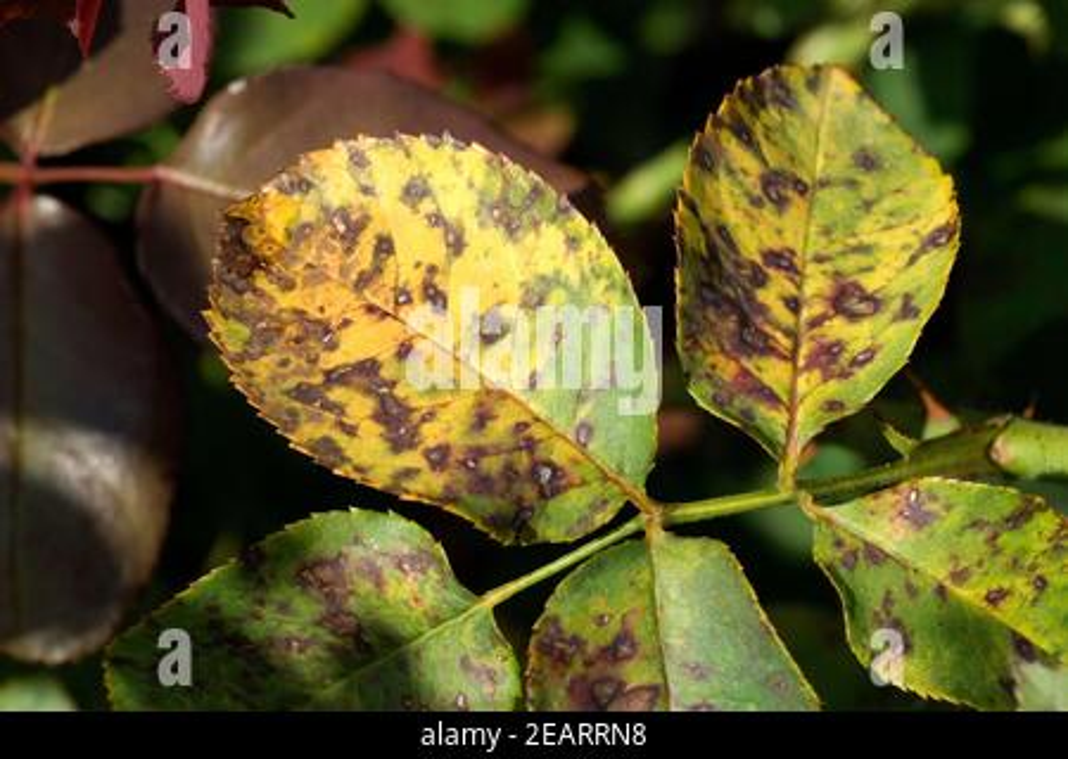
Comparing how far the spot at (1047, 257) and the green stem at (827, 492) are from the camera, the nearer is the green stem at (827, 492).
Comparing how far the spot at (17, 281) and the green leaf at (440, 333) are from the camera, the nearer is the green leaf at (440, 333).
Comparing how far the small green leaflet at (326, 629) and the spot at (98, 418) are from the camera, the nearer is the small green leaflet at (326, 629).
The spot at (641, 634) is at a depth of 0.226m.
